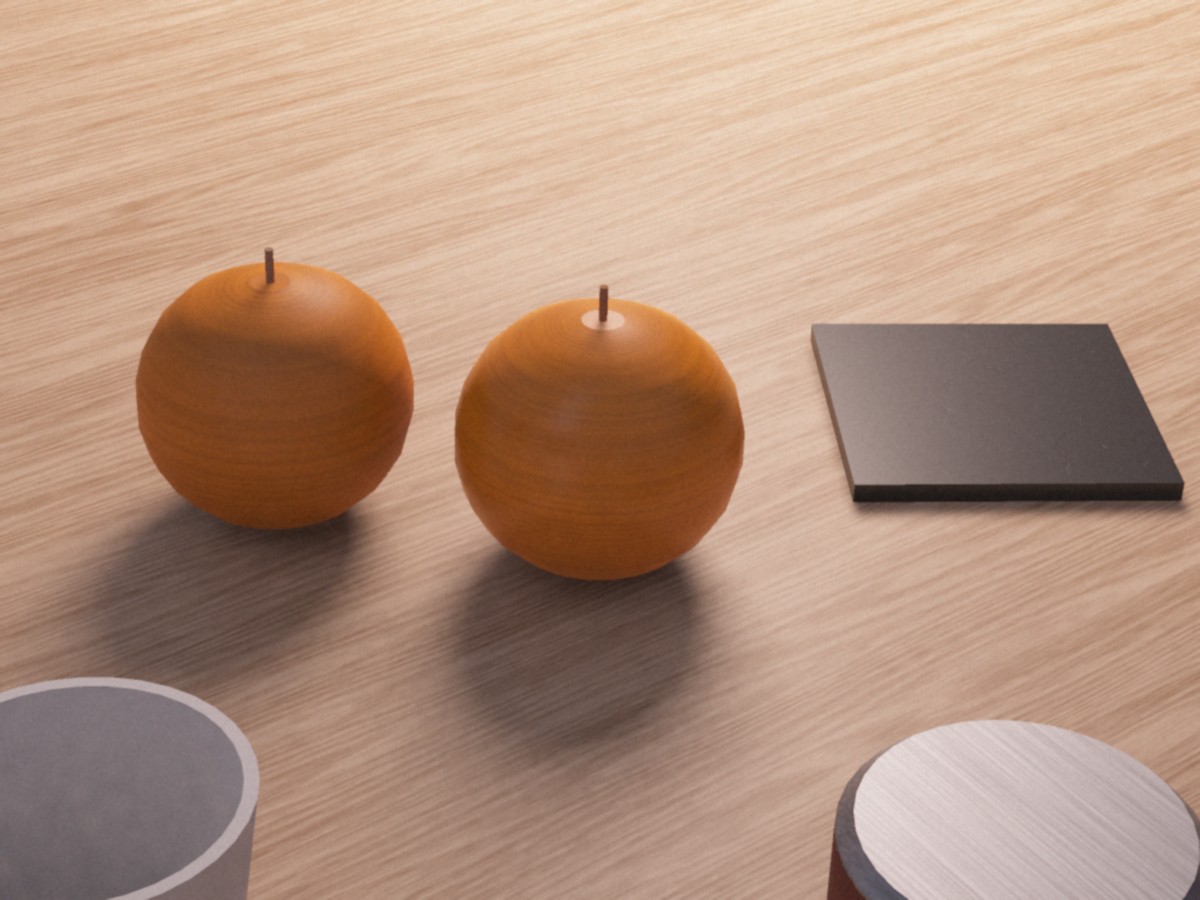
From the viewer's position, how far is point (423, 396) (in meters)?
0.770

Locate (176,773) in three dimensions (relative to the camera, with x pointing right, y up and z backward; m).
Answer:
(-0.088, -0.067, -0.502)

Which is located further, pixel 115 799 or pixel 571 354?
pixel 571 354

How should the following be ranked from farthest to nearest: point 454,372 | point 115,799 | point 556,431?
1. point 454,372
2. point 556,431
3. point 115,799

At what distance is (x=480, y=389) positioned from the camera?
2.162 feet

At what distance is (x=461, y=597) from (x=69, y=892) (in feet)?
0.603

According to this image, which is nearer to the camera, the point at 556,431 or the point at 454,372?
the point at 556,431

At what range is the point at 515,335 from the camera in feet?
2.175

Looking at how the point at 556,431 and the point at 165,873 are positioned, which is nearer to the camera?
the point at 165,873

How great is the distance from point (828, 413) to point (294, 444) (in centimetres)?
18.9

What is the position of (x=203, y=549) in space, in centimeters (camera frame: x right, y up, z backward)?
(-11.3, -2.8, -69.3)

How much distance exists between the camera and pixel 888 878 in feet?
1.737

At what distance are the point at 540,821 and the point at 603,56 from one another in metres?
0.489

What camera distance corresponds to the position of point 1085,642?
26.24 inches

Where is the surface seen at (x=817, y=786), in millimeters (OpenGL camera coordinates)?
(55, -85, -610)

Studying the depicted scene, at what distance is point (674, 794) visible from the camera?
606 mm

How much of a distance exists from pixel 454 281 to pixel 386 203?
6.6 cm

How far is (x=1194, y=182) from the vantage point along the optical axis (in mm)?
923

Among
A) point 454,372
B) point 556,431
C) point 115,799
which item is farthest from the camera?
point 454,372

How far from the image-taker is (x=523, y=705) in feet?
2.084

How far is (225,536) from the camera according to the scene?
699 mm

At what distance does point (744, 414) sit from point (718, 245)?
118mm

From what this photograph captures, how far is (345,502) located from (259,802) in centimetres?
11.3
